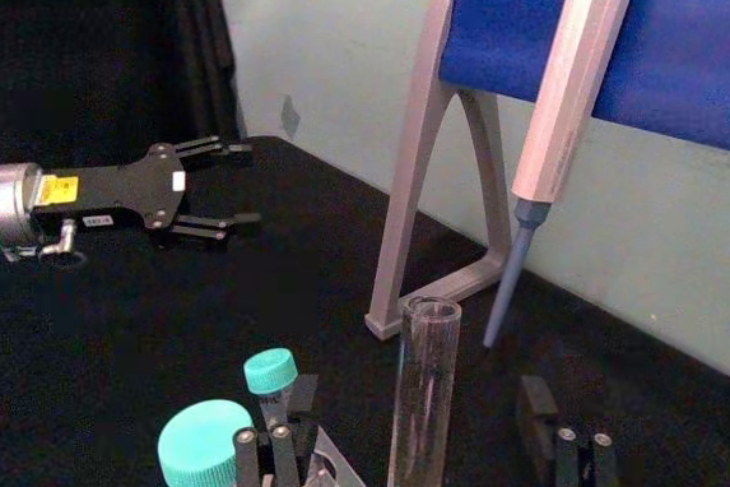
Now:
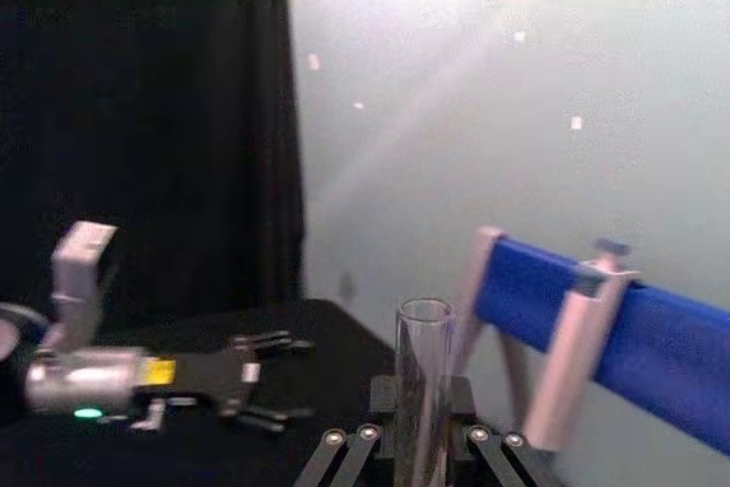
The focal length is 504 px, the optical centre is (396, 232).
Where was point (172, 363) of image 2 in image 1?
[77, 179]
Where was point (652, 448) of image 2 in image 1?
[639, 217]
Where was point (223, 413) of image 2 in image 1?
[150, 226]
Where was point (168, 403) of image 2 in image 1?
[80, 224]
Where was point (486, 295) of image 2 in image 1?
[451, 51]
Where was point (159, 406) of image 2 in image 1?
[71, 227]
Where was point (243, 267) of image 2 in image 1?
[169, 110]
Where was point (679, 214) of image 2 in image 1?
out of view
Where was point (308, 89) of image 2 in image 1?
out of view
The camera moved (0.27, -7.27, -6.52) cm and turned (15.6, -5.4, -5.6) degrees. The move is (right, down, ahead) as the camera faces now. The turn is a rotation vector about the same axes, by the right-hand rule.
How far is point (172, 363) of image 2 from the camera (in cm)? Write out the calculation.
Match in image 1: (77, 179)
Lens distortion: small
With the camera's turn undone = (77, 179) rotated by (-15.6, 5.4, 5.6) degrees = (140, 289)
Disparity in y = 289 − 363 = -74 px
Pixels from centre = 289 − 232 = 57 px
Depth = (focal length × move down − pixels from centre × move ahead) ÷ disparity = (504 × (-7.27) − 57 × (-6.52)) ÷ (-74) = (-3664.08 − (-371.64)) ÷ (-74) = -3292.44 ÷ (-74) = 44.5 cm
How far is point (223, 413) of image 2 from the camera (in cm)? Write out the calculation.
Match in image 1: (150, 226)
Lens distortion: small
With the camera's turn undone = (150, 226) rotated by (-15.6, 5.4, 5.6) degrees = (196, 342)
Disparity in y = 342 − 413 = -71 px
Pixels from centre = 342 − 232 = 110 px
Depth = (focal length × move down − pixels from centre × move ahead) ÷ disparity = (504 × (-7.27) − 110 × (-6.52)) ÷ (-71) = (-3664.08 − (-717.2)) ÷ (-71) = -2946.88 ÷ (-71) = 41.5 cm
